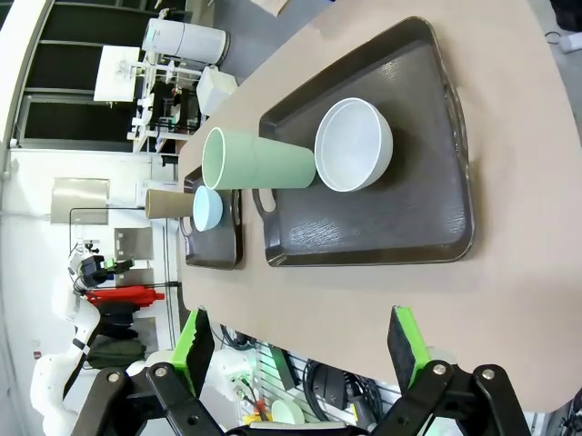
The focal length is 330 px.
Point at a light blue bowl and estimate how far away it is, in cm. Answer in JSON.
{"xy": [206, 208], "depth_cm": 75.9}
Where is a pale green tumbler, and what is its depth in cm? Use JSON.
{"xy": [239, 159], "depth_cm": 42.7}
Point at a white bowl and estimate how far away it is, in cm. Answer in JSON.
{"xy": [355, 143], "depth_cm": 42.3}
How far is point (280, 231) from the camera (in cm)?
59.6
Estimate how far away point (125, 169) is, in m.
3.74
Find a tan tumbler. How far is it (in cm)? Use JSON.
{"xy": [162, 203], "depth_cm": 86.0}
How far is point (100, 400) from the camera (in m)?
0.08
